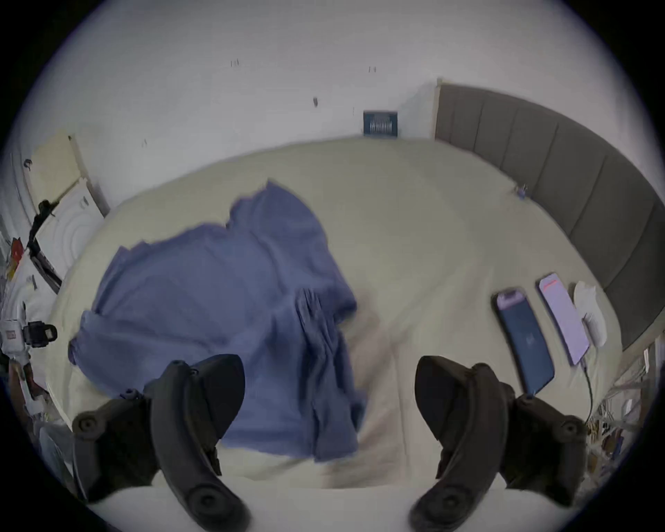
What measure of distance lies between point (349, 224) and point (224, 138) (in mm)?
892

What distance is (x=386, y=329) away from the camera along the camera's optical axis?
0.21 meters

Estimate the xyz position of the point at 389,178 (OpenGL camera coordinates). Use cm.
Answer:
(13.6, 20.7, -42.5)

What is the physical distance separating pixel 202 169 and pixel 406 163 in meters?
0.92

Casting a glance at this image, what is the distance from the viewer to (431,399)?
7.5 cm

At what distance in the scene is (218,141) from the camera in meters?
0.74

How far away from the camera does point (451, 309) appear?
210 millimetres

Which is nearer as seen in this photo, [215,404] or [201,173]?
[215,404]

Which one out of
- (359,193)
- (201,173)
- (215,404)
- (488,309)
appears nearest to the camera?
(215,404)

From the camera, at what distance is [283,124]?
0.75 m

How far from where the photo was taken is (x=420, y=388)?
0.292ft

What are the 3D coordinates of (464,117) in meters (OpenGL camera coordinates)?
(0.514, 0.579, -0.500)

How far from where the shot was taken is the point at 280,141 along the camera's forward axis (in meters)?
0.81

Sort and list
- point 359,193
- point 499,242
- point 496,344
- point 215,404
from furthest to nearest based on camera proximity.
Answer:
point 359,193
point 499,242
point 496,344
point 215,404

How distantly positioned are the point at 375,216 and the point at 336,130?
2.442 feet

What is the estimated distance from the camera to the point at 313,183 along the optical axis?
43.3cm

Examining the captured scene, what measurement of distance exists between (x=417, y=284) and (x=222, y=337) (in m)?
0.26

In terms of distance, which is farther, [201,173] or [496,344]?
[201,173]

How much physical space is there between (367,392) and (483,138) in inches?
31.33

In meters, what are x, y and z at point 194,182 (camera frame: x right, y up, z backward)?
(-0.563, 0.344, -0.625)

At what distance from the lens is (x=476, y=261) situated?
0.25m

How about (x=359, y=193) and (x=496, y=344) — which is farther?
(x=359, y=193)

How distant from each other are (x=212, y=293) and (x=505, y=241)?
501mm
